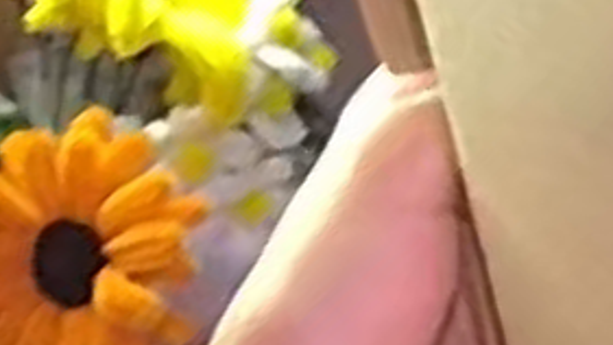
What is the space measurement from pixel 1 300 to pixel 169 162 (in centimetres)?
6.0

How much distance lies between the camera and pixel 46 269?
40.9 centimetres

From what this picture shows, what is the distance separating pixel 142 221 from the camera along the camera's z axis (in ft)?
1.305

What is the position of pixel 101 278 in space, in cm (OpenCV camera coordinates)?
(-5.4, 2.8, 40.2)

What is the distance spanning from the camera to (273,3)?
0.431 meters

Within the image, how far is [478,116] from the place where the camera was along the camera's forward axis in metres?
0.240

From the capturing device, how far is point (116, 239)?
39.9cm

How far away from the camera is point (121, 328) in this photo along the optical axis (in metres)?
0.408

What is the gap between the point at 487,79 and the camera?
237 millimetres

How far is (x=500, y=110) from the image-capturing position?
9.26 inches

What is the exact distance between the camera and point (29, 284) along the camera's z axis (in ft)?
1.350

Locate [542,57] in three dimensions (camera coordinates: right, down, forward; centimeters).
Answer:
(3.6, -1.7, 22.6)

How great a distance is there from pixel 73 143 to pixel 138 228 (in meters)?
0.031

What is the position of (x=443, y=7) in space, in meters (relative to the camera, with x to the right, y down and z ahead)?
(0.023, -0.027, 0.244)
